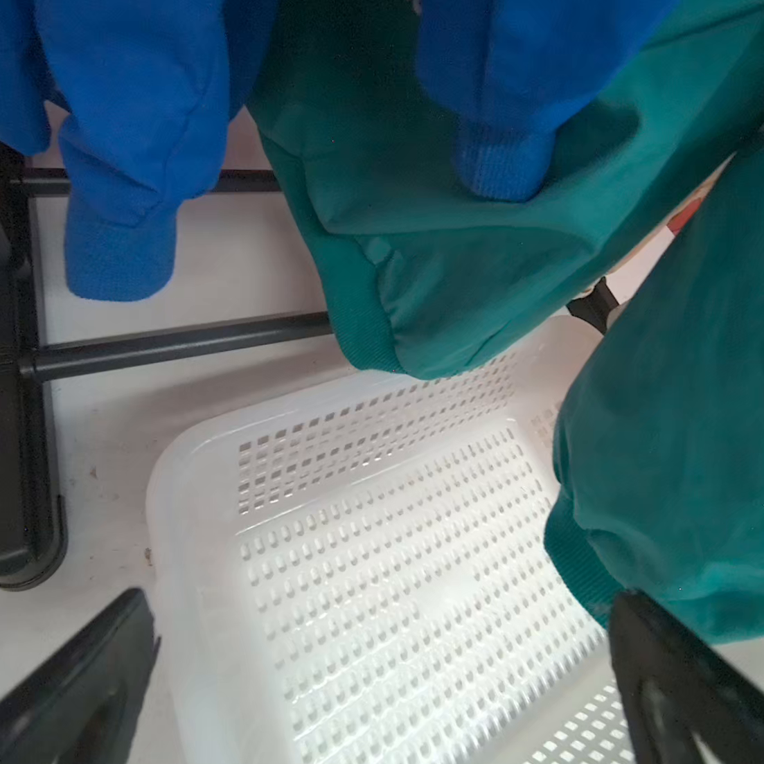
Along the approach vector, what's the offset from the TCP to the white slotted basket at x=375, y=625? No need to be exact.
0.14m.
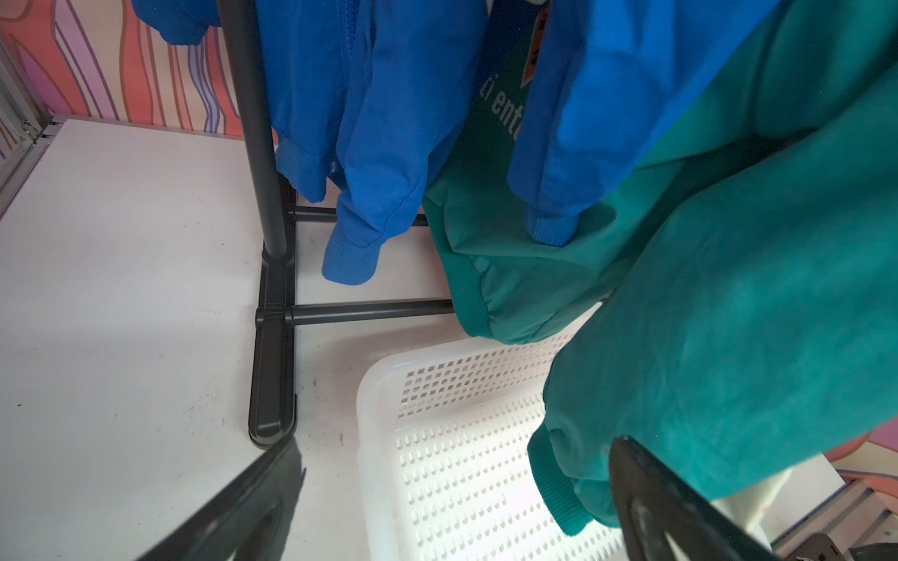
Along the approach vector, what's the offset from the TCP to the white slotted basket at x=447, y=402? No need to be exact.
0.19m.
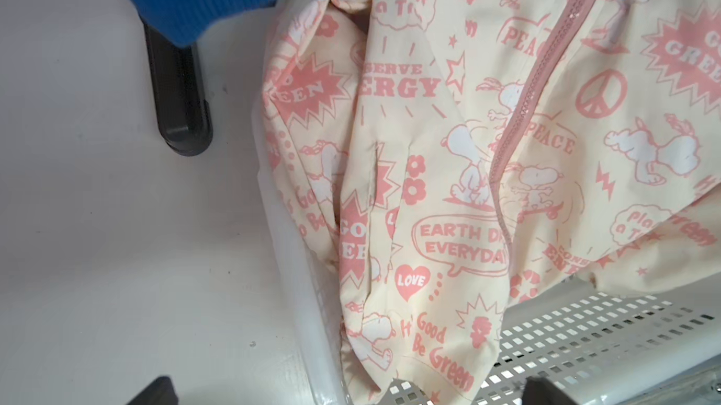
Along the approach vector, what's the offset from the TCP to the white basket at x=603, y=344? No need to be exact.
0.13m.
